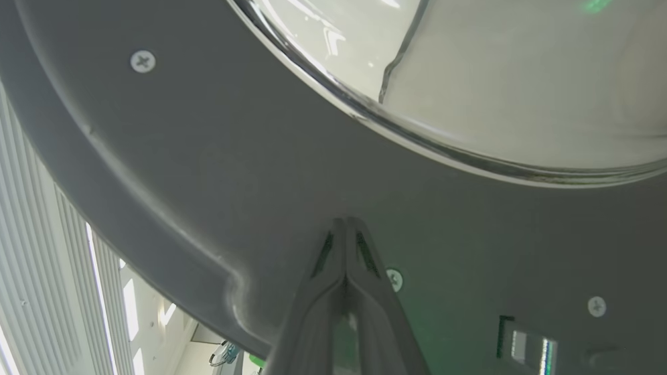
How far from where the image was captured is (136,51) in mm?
99

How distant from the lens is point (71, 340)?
5.873 ft

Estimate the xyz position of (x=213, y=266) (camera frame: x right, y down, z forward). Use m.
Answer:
(-0.035, 0.023, 0.095)

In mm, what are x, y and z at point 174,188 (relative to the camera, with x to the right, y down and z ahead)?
(-47, 0, 97)

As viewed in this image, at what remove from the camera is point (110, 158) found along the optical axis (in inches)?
3.78

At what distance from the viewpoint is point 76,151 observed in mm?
96

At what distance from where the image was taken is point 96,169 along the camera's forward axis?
0.096m

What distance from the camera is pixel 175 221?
9.5 centimetres

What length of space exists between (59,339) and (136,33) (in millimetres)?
2300

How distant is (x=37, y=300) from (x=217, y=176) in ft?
6.878

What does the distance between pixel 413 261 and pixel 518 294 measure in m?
0.035

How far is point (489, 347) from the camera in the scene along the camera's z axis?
0.104 metres

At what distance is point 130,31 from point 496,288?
139mm

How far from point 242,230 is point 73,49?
0.076 m

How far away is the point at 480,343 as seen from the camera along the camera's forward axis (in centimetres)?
10.3

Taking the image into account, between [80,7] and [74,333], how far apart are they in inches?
92.71

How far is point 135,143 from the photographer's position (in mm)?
96

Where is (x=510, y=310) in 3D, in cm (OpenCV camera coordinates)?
(5.5, 3.8, 10.3)
